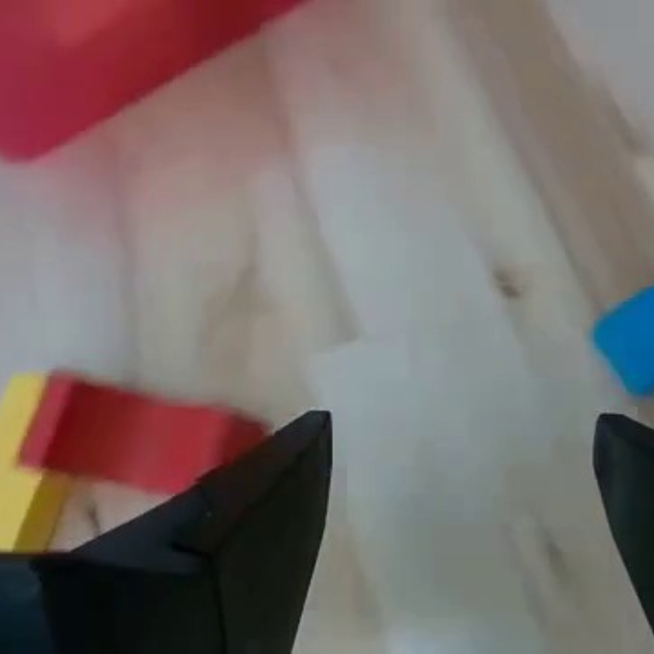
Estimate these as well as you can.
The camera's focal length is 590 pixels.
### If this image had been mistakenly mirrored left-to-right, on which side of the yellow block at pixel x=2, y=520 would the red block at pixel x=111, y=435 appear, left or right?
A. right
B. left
B.

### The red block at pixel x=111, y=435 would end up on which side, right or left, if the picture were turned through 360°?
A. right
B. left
B.

